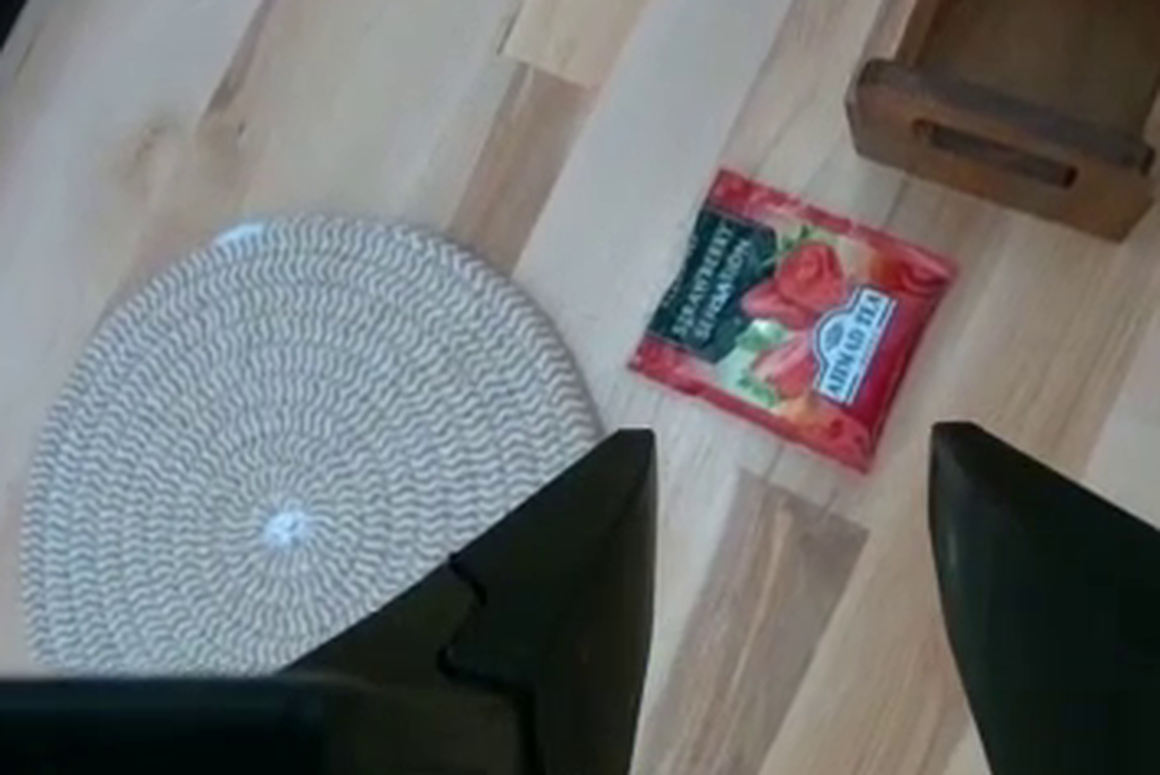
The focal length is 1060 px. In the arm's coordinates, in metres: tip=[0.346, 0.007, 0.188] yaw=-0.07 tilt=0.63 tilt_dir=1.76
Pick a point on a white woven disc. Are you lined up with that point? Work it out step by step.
White woven disc: at (321, 403)
Spot straight below the gripper: (869, 536)
Gap right in the image ≈ -0.165 m
Gap up in the image ≈ 0.042 m
Image right, in the arm's axes = (cos(yaw), sin(yaw)) = (cos(-0.07), sin(-0.07)) = (0.998, -0.070)
Image up, in the arm's axes = (-sin(yaw), cos(yaw)) = (0.070, 0.998)
Move = gap right * image right + gap up * image up = -0.165 * (0.998, -0.070) + 0.042 * (0.070, 0.998) = (-0.162, 0.053) m
New position = tip + move = (0.346, 0.007) + (-0.162, 0.053) = (0.184, 0.060) m
Distance to move = sqrt((-0.162)^2 + 0.053^2) = 0.170 m
Lined up (within 0.02 m)? 0.170 >= 0.02, so no
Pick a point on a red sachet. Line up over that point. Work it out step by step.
Red sachet: at (802, 299)
Spot straight below the gripper: (869, 536)
Gap right in the image ≈ -0.016 m
Gap up in the image ≈ 0.067 m
Image right, in the arm's axes = (cos(yaw), sin(yaw)) = (cos(-0.07), sin(-0.07)) = (0.998, -0.070)
Image up, in the arm's axes = (-sin(yaw), cos(yaw)) = (0.070, 0.998)
Move = gap right * image right + gap up * image up = -0.016 * (0.998, -0.070) + 0.067 * (0.070, 0.998) = (-0.011, 0.068) m
New position = tip + move = (0.346, 0.007) + (-0.011, 0.068) = (0.335, 0.075) m
Distance to move = sqrt((-0.011)^2 + 0.068^2) = 0.069 m
Lined up to begin with (within 0.02 m)? 0.069 >= 0.02, so no
